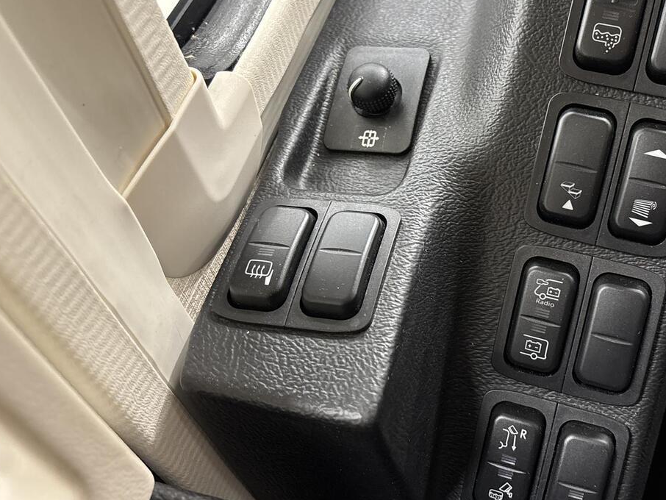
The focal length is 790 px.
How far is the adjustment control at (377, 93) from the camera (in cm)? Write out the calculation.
Edge pixels: (373, 63), (373, 118)
True size ≈ 2.4 cm
Apparent size = 118 - 63 = 55 px
Depth = focal length × true size / apparent size = 790 × 2.4 / 55 = 34.5 cm
